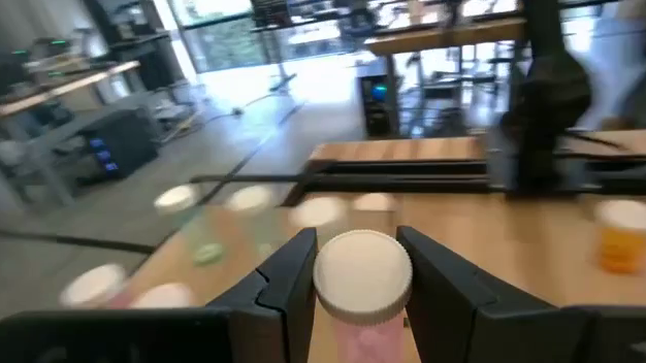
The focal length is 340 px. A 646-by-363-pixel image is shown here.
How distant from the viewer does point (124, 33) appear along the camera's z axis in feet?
11.87

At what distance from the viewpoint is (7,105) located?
2.31 meters

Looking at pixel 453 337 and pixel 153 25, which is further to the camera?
pixel 153 25

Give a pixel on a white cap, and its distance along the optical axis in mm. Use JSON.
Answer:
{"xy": [363, 269], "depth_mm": 84}

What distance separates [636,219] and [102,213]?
2.88 m

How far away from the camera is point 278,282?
6.8 cm

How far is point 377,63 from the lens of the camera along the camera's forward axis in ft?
8.76

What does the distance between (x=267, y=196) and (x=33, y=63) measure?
350.1 centimetres

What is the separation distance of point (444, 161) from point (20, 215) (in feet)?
11.27

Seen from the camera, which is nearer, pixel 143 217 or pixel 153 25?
pixel 143 217

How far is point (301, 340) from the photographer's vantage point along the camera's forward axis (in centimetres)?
7.7

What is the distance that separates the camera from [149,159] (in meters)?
3.15

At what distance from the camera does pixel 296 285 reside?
0.07m

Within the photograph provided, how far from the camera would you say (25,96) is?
245.4 cm

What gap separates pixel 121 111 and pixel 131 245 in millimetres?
1564

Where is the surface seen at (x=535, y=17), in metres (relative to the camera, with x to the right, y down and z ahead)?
(0.255, -0.198, 0.399)

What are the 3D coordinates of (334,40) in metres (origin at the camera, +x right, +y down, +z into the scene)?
(0.137, -1.640, 3.900)

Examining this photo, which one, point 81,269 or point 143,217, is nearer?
point 81,269
